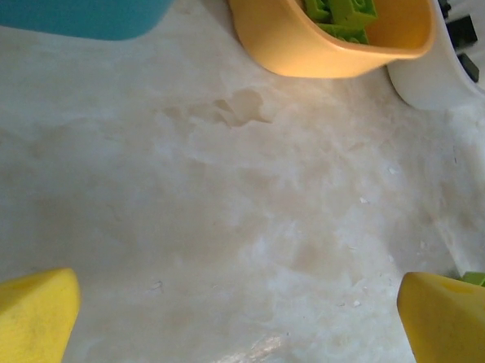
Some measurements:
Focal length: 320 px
Query: Would the dark teal container at x=95, y=5 have to move rightward in the picture to reach its centre?
Result: yes
Query: In photo terms, if a rope tied to the dark teal container at x=95, y=5 is pulled leftwards, does the dark teal container at x=95, y=5 move toward the centre or away from the centre?
Result: away from the centre
Query: If something struck the white container at x=432, y=81 on its right as seen in the photo, would the white container at x=432, y=81 move toward the middle or the edge of the frame?
Result: the middle
Query: Nudging the white container at x=432, y=81 so it sits nearer the image's vertical centre line means moving it which way, right or left?
Result: left
